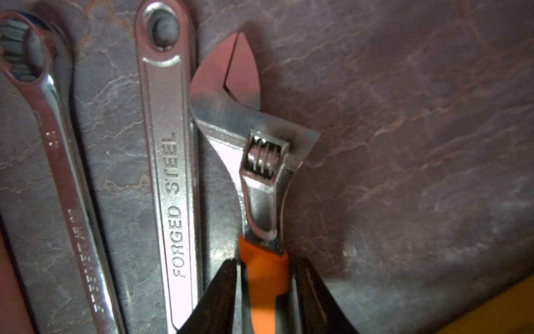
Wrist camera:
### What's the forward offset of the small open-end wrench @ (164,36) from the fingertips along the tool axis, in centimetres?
Close to 4.1 centimetres.

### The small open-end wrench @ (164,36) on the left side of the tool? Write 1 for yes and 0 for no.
1

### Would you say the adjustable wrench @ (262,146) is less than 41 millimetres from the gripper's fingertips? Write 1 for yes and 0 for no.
0

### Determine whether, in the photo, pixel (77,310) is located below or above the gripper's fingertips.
Pixel (77,310) appears below the gripper's fingertips in the photo.

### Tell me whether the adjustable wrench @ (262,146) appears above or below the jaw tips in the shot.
The adjustable wrench @ (262,146) appears above the jaw tips in the shot.

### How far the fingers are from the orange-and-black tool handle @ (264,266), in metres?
That's about 0.011 metres.

